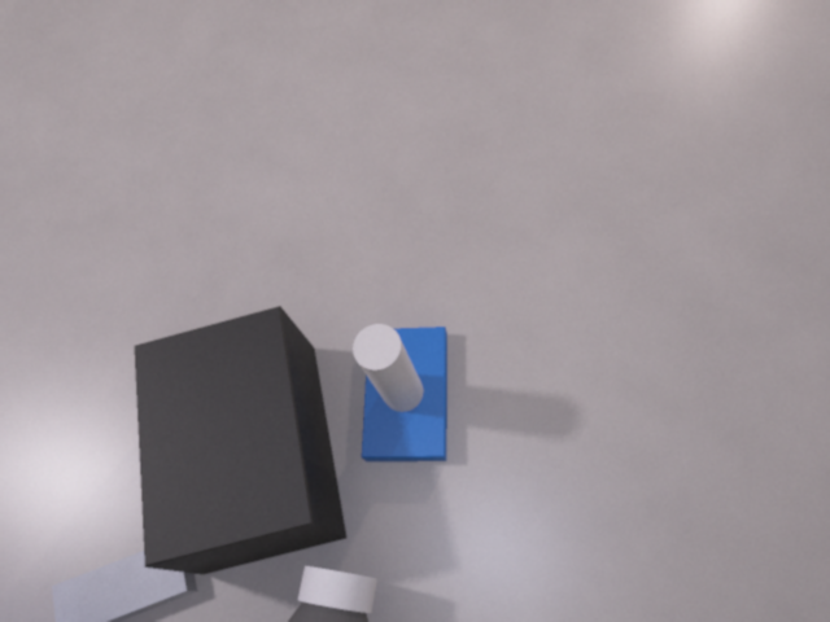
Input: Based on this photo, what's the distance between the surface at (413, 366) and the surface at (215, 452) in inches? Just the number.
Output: 3.5
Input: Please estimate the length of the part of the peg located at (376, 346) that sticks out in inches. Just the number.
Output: 2.4
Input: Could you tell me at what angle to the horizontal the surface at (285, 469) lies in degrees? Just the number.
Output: 0
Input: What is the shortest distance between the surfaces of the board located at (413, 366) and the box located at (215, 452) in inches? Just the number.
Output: 0.6
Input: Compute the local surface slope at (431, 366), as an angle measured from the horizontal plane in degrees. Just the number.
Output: 0
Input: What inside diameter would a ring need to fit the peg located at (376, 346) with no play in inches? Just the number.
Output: 0.8
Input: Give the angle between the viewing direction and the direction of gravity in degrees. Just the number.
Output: 25
